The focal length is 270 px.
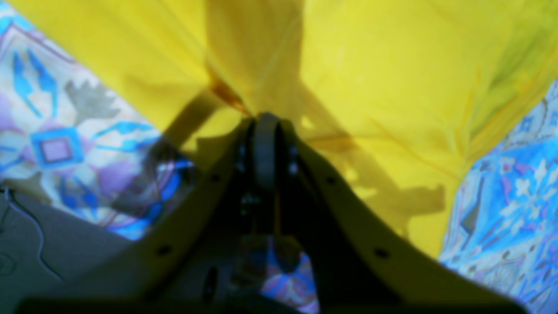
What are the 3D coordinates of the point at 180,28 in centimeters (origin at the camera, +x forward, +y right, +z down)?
(8.8, -3.3, -4.3)

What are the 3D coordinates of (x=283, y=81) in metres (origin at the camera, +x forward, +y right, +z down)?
(0.109, 0.002, -0.031)

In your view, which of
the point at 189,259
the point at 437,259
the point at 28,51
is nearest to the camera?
the point at 189,259

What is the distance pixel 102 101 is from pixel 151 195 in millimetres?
39

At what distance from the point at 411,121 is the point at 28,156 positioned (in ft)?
0.515

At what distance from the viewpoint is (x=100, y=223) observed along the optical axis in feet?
0.343

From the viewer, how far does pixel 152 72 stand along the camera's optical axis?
0.088 m

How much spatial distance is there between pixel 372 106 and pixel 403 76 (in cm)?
1.9

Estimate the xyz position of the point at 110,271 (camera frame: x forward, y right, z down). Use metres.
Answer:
(0.050, -0.032, 0.022)

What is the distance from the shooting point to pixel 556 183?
0.201 m

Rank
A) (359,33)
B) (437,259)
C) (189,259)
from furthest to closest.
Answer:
(437,259)
(359,33)
(189,259)

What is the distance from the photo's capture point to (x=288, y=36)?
103 millimetres

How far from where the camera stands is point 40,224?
0.098m

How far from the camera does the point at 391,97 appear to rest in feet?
0.411

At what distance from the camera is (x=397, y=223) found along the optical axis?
6.00 inches

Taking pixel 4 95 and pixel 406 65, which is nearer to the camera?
pixel 4 95

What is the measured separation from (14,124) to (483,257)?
0.287 meters

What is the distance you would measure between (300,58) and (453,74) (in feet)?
0.252

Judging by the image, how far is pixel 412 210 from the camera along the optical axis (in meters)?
0.153

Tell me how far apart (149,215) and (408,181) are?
12.6cm

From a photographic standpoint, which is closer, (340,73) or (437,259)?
(340,73)

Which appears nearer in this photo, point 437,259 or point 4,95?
point 4,95

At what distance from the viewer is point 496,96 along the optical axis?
0.462 feet
